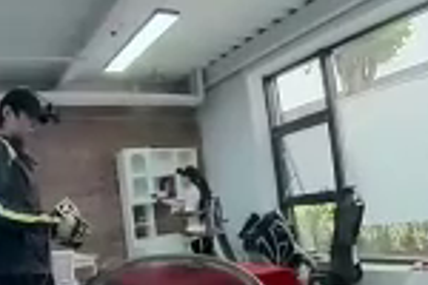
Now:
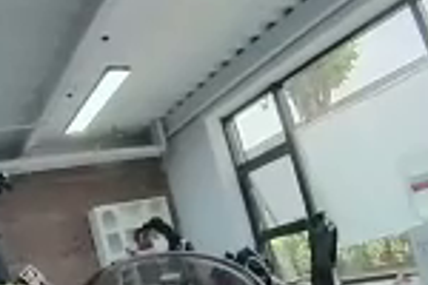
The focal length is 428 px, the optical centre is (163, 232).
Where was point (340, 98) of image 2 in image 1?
[387, 74]
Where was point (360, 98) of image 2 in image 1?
[408, 77]
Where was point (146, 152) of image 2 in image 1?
[183, 100]
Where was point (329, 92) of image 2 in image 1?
[376, 66]
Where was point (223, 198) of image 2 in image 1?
[254, 158]
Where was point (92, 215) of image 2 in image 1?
[121, 156]
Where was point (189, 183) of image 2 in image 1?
[222, 138]
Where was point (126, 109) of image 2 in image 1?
[169, 55]
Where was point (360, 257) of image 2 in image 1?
[381, 238]
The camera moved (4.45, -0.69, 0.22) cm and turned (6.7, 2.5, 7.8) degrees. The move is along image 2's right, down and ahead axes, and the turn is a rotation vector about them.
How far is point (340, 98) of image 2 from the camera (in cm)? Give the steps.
Same point in image 1: (387, 74)
Lens distortion: too large to triangulate
Depth by eye ≈ 371.5 cm
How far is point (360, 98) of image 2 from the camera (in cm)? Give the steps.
Same point in image 1: (408, 77)
Lens distortion: too large to triangulate
Depth by eye ≈ 353.6 cm
